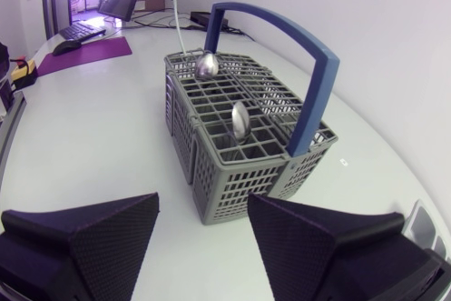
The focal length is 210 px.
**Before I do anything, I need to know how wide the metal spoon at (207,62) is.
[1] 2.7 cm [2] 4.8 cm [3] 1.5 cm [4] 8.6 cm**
1

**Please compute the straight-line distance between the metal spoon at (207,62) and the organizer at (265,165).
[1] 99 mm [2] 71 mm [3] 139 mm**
3

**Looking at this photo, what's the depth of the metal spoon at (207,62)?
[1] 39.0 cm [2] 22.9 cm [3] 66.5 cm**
2

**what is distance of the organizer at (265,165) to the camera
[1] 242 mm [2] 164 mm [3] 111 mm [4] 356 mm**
2

